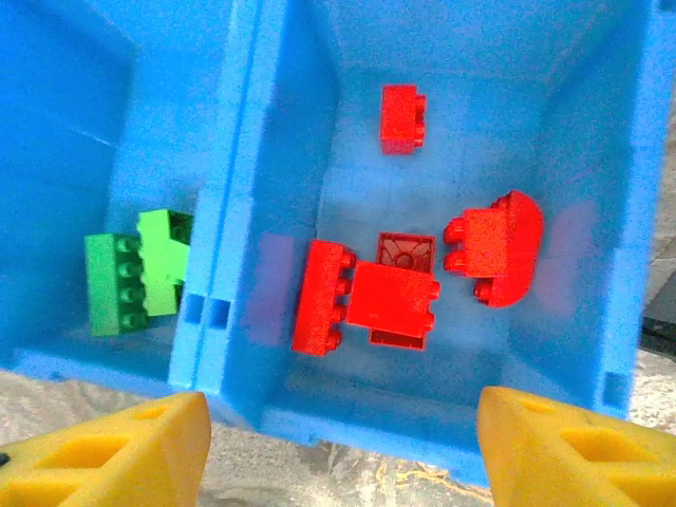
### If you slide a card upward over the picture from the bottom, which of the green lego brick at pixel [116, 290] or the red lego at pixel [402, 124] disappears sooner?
the green lego brick

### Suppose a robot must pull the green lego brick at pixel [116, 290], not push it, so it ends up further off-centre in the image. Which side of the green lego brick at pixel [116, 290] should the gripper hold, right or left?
left

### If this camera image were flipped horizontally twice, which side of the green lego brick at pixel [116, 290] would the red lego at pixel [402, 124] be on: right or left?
right

